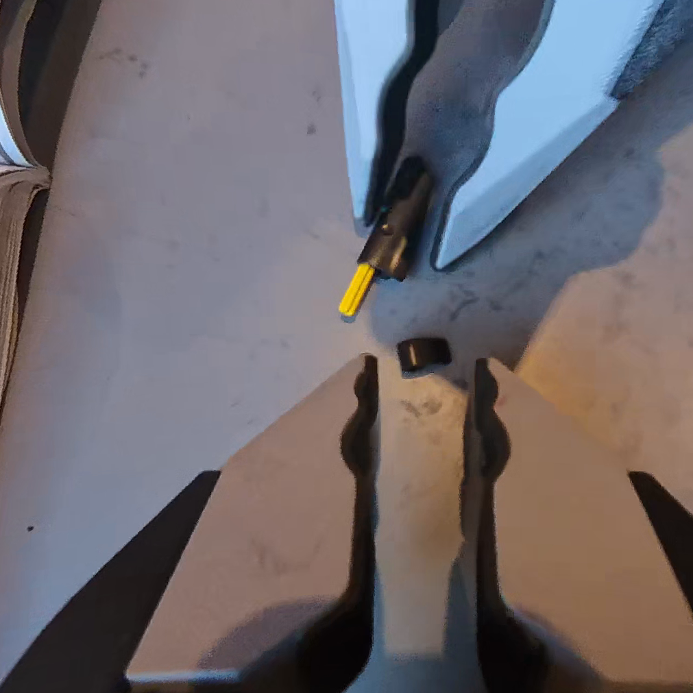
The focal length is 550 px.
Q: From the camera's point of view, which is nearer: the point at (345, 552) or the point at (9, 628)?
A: the point at (345, 552)
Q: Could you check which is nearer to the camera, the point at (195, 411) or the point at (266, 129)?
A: the point at (195, 411)
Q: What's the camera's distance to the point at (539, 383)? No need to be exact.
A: ~16 cm
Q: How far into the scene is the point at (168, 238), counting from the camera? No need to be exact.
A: ~19 cm
